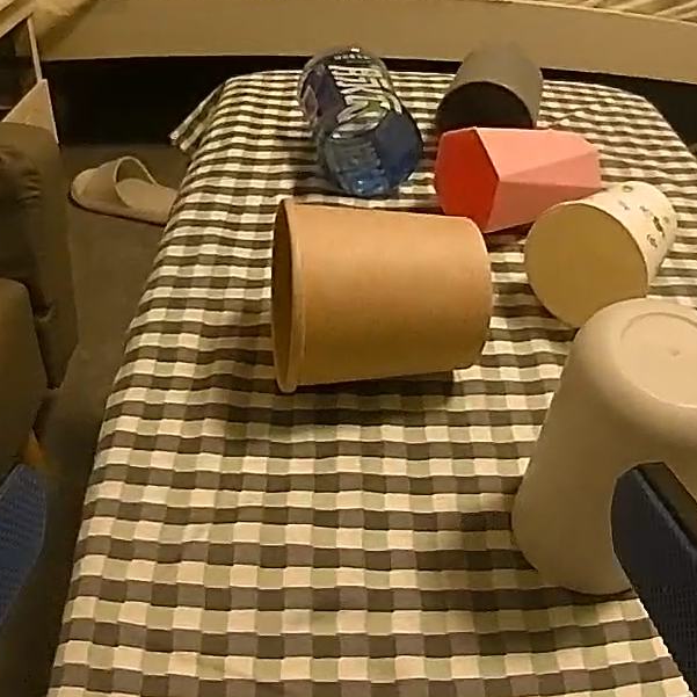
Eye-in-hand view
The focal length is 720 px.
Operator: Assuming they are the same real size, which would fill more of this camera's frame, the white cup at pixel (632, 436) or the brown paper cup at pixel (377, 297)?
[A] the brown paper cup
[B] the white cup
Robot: B
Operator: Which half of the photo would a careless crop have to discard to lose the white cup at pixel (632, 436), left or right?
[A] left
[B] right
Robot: B
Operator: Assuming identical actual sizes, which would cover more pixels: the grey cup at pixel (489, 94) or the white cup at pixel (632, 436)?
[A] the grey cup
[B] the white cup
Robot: B
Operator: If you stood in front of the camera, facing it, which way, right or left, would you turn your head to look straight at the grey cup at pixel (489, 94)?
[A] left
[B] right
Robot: A
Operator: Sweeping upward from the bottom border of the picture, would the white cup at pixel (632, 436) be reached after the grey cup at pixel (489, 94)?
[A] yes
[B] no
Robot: B
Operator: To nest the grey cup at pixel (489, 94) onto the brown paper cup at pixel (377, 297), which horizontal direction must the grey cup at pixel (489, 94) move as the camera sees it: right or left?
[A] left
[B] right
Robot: A
